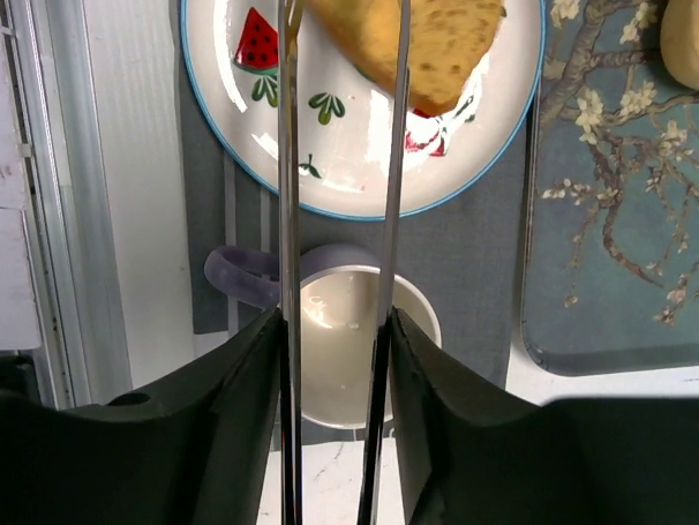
Where in the image do you see a lilac mug, and how far from the camera (in mm)? Answer: 355,353, 287 mm
Point to the white strawberry plate, then give the depth in mm. Answer: 344,157, 277 mm
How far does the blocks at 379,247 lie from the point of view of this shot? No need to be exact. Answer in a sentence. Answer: I don't see any blocks in this image.
